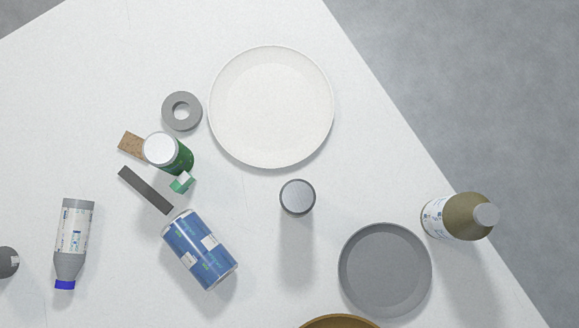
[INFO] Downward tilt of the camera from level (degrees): 83 deg
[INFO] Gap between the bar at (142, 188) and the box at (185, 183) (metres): 0.024 m
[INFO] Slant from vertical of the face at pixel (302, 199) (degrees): 90 deg
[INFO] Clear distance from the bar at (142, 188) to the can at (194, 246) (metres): 0.021 m
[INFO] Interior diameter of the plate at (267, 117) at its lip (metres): 0.209 m
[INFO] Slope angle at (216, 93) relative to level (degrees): 27 deg
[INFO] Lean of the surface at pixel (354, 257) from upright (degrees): 90 deg
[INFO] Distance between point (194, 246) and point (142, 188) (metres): 0.147 m
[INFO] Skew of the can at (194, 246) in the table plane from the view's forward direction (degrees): 40 deg
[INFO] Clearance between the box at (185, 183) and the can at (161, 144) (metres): 0.005 m
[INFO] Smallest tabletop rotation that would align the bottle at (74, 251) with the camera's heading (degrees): 8 deg
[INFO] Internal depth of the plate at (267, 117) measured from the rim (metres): 0.013 m
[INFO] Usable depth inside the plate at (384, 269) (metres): 0.014 m
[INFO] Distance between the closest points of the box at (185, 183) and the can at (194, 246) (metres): 0.030 m
